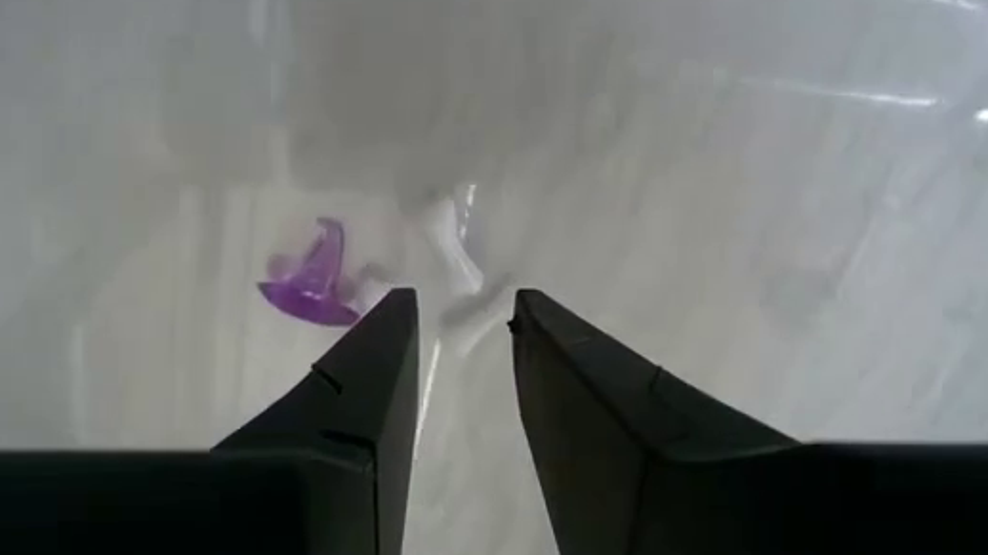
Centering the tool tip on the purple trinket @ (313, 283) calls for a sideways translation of 3.6 cm left.
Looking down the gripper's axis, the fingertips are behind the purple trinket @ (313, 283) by 3.9 cm.
